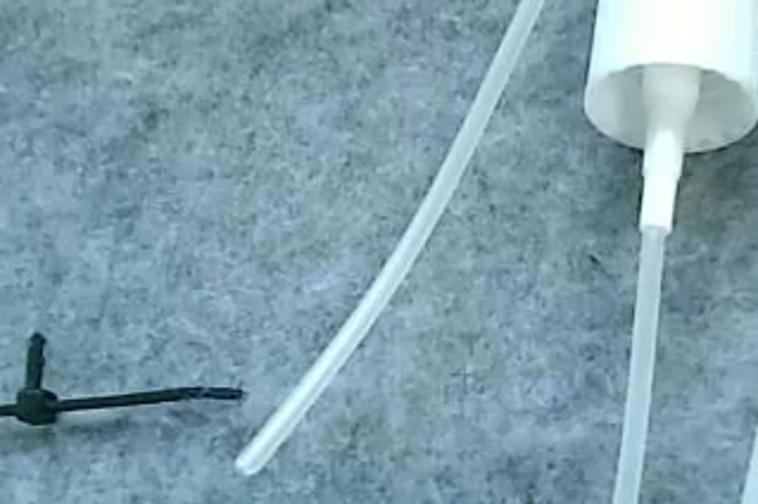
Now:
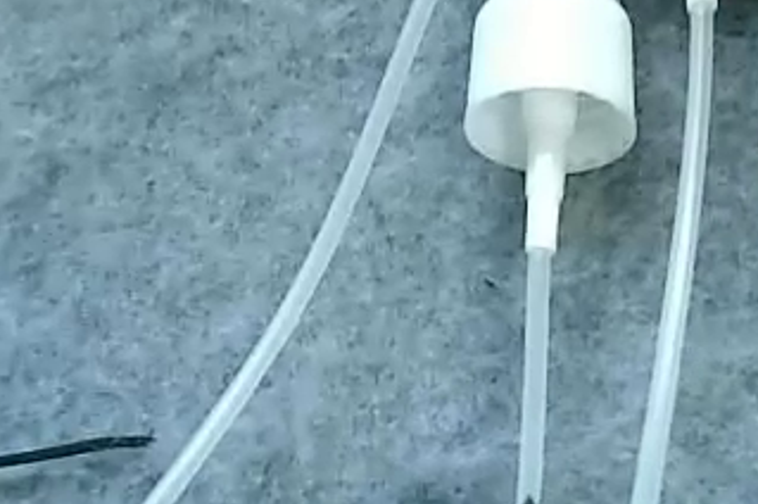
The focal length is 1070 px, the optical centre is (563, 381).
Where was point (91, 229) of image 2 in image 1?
[188, 177]
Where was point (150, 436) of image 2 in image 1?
[239, 389]
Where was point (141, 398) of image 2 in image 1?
[230, 350]
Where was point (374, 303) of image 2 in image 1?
[473, 271]
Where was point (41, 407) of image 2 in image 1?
[128, 352]
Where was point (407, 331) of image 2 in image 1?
[505, 302]
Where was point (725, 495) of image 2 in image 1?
out of view
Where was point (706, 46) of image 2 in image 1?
out of view
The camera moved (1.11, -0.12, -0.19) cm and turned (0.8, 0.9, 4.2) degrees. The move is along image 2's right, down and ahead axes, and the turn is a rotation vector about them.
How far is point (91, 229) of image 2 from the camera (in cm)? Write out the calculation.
In image 1: (188, 177)
Lens distortion: small
With the camera's turn undone = (188, 177) rotated by (-0.8, -0.9, -4.2) degrees = (156, 220)
Shift in x = 156 - 91 = 65 px
Pixels from centre = 156 - 563 = -407 px
Depth = (focal length · move right - pixels from centre · move ahead) / shift = (1070 · 1.11 - (-407) · (-0.19)) / 65 = (1187.7 - 77.33) / 65 = 1110.37 / 65 = 17.1 cm
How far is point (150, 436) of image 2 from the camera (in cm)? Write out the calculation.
In image 1: (239, 389)
Lens distortion: small
With the camera's turn undone = (239, 389) rotated by (-0.8, -0.9, -4.2) degrees = (222, 428)
Shift in x = 222 - 150 = 72 px
Pixels from centre = 222 - 563 = -341 px
Depth = (focal length · move right - pixels from centre · move ahead) / shift = (1070 · 1.11 - (-341) · (-0.19)) / 72 = (1187.7 - 64.79) / 72 = 1122.91 / 72 = 15.6 cm
